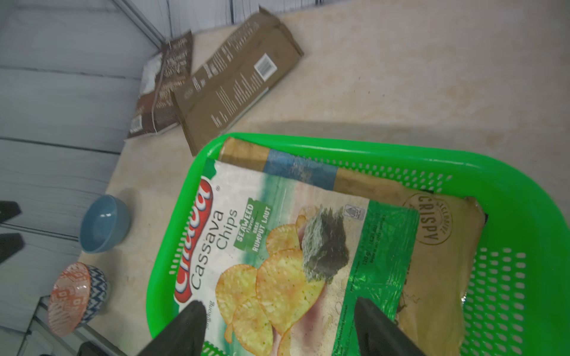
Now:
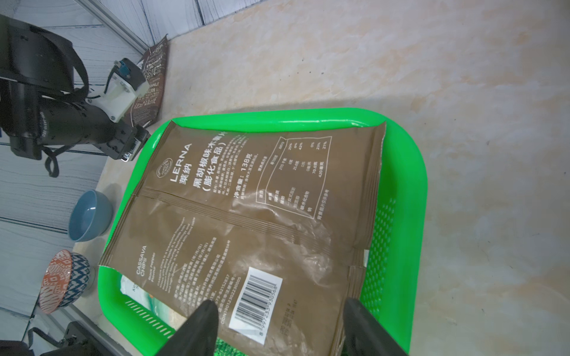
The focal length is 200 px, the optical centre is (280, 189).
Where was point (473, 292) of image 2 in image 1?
out of view
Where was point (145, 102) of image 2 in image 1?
[169, 102]
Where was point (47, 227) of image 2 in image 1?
[49, 233]
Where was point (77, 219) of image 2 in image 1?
[89, 225]
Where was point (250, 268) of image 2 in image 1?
hidden
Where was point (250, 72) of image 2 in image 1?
[296, 83]
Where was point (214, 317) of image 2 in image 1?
on the gripper
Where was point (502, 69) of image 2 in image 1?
out of view
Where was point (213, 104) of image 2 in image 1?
[252, 113]
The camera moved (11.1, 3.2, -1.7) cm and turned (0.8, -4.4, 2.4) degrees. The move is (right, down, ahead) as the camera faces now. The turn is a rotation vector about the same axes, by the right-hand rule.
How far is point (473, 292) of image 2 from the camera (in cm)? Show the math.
Same point in image 1: out of view, so can't triangulate
Depth by eye ≈ 18.3 cm
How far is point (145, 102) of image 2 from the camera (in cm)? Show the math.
Same point in image 1: (169, 102)
Lens distortion: small, but non-square pixels can throw off triangulation
Depth by eye ≈ 51.7 cm
